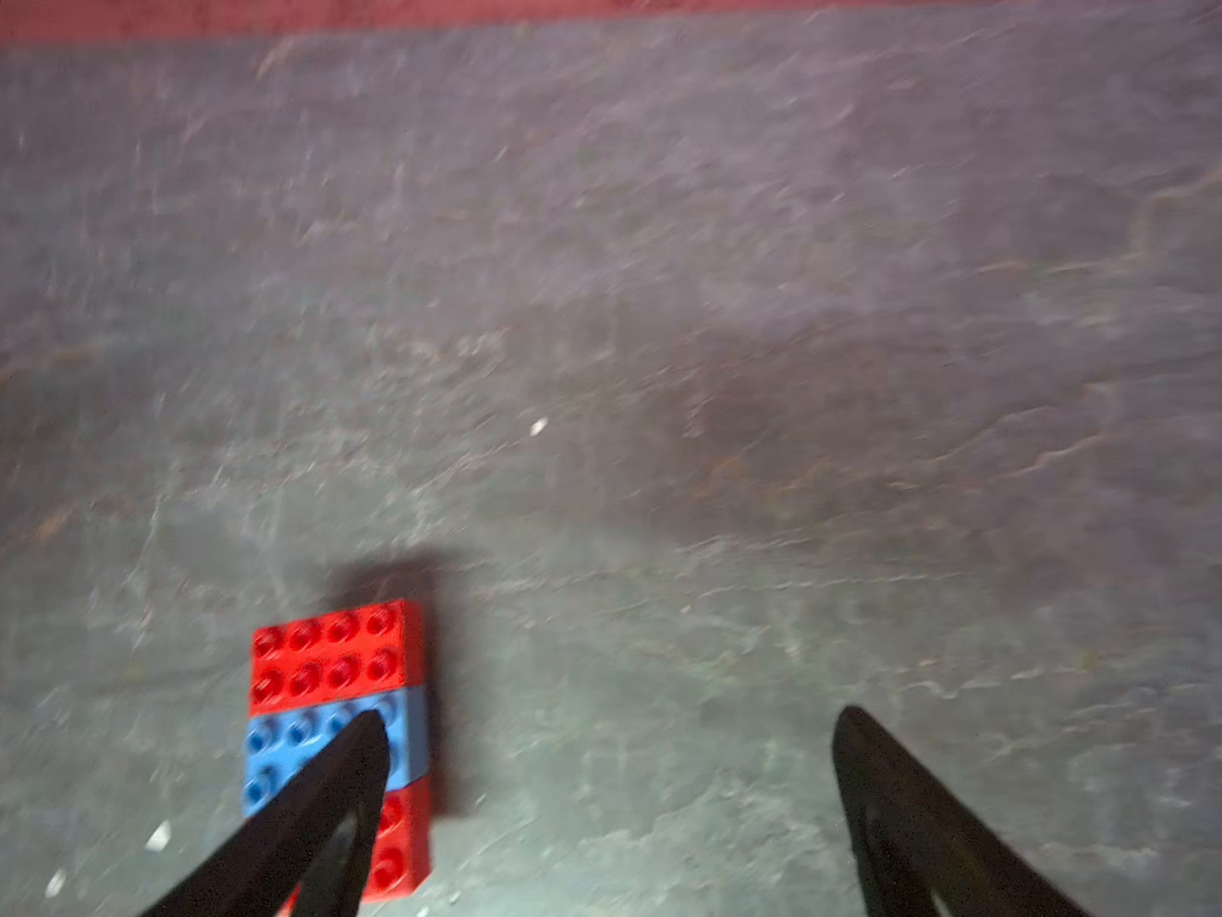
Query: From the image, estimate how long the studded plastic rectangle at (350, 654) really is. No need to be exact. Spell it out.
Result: Seven centimetres
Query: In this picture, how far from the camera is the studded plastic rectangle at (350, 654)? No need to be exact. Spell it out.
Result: Twenty-one centimetres
